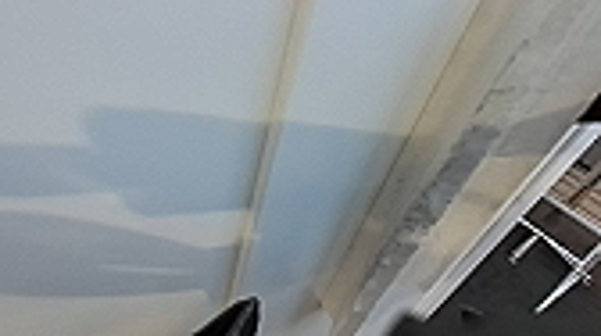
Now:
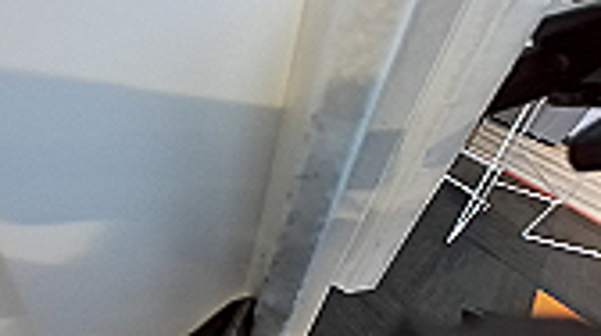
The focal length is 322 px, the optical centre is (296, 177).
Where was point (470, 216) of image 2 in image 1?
[567, 285]
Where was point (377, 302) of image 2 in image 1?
out of view
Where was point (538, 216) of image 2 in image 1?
out of view
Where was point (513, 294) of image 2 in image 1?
out of view
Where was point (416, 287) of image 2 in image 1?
out of view
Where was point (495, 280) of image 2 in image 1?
out of view
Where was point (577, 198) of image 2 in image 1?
out of view
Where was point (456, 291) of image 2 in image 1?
out of view
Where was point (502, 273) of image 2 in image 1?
out of view
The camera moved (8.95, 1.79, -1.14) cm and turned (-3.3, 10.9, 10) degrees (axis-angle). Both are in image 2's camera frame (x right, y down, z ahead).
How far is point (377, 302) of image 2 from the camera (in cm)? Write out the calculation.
Same point in image 1: out of view, so can't triangulate
Depth by eye ≈ 125.9 cm
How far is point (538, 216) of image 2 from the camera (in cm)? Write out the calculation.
Same point in image 1: out of view, so can't triangulate
Depth by eye ≈ 188.2 cm
